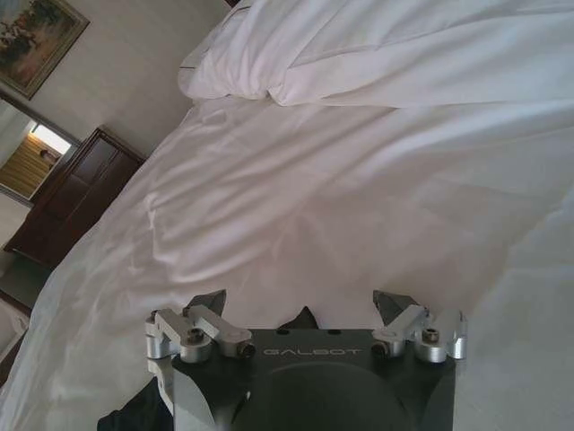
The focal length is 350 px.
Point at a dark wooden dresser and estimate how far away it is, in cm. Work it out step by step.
Location: (74, 197)
Opposite edges: (27, 256), (118, 141)
Span in the image = sqrt((118 - 27)^2 + (256 - 141)^2) = 147 px
True span ≈ 115.1 cm
Distance from the camera = focal length * true span / span in the image = 350 * 115.1 / 147 = 274.0 cm
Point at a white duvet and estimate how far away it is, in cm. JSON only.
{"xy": [404, 162], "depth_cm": 26.6}
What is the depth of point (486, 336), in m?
0.16
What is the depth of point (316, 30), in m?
0.39
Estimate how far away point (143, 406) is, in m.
0.38
